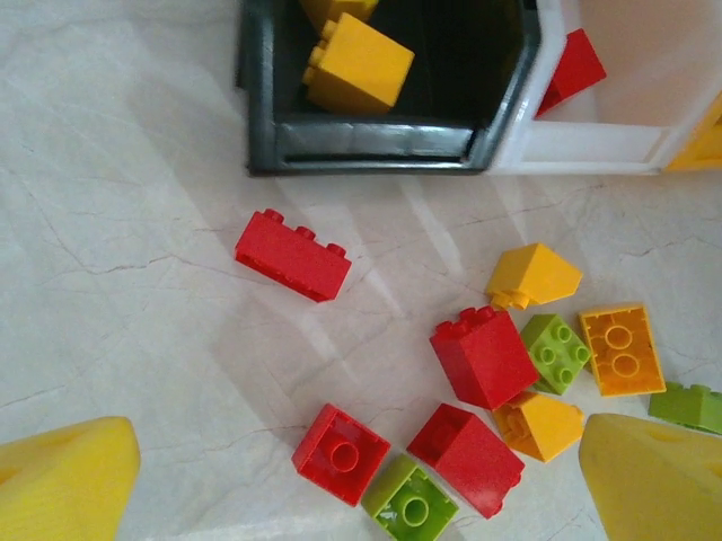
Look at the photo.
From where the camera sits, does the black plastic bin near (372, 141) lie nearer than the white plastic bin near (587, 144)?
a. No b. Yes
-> b
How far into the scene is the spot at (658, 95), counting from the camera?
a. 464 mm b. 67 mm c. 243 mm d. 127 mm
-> c
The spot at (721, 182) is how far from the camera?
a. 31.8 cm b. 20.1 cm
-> a
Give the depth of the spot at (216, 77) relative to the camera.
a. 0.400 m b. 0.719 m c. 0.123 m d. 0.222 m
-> d
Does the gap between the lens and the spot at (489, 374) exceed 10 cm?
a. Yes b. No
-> a
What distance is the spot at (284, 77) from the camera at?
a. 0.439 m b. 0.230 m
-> b
